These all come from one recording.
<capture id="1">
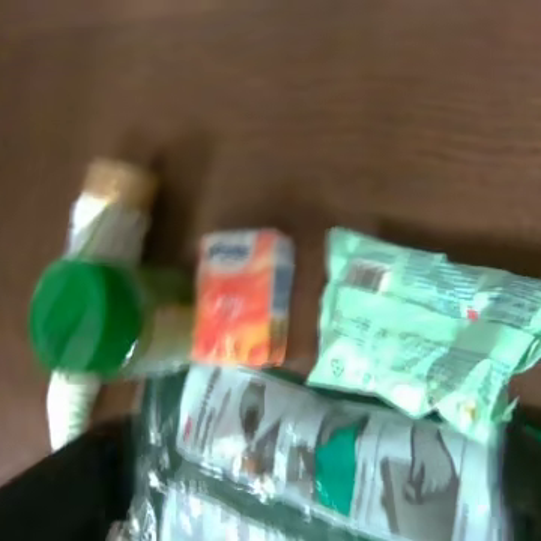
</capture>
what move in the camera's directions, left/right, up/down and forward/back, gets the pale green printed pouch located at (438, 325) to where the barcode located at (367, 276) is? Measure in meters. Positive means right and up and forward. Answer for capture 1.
[-0.029, +0.022, +0.021]
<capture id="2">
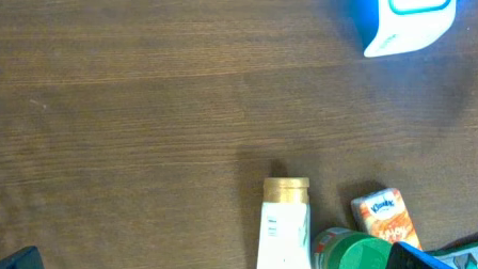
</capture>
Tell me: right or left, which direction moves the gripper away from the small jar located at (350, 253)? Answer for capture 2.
left
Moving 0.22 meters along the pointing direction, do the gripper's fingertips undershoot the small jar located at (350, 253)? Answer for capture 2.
No.
